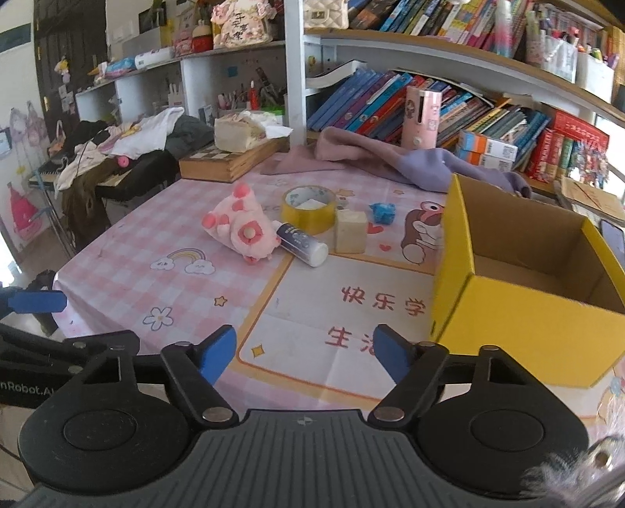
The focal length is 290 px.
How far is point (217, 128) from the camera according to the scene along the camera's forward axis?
22.97 inches

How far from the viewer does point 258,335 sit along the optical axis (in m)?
0.297

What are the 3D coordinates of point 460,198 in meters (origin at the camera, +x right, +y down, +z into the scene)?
(0.174, -0.069, 0.284)

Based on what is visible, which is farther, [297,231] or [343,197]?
[343,197]

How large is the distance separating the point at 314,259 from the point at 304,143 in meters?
0.463

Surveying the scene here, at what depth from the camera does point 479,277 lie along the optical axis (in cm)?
18.5

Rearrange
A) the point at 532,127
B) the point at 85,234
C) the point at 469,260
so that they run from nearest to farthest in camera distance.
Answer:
1. the point at 469,260
2. the point at 532,127
3. the point at 85,234

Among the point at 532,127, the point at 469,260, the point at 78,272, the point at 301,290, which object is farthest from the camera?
the point at 532,127

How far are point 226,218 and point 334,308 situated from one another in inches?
7.01

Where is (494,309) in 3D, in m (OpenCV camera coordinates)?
(0.152, 0.039, 0.193)

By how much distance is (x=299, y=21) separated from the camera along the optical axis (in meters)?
0.509

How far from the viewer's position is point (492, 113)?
1.773ft

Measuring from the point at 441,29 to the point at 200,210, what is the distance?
2.267 feet

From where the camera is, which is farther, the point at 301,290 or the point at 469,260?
the point at 301,290

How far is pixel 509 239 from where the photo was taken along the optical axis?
35.3 cm

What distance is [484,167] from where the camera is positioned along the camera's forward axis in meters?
0.542

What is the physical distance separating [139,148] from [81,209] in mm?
246

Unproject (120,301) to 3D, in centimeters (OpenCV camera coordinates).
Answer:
(-24.3, 5.5, 33.2)

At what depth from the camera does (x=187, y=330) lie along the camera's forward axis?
0.301 m

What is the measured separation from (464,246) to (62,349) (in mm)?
287

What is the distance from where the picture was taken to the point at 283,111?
0.766 m

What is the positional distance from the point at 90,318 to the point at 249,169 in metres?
0.461

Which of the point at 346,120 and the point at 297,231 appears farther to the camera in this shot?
the point at 346,120
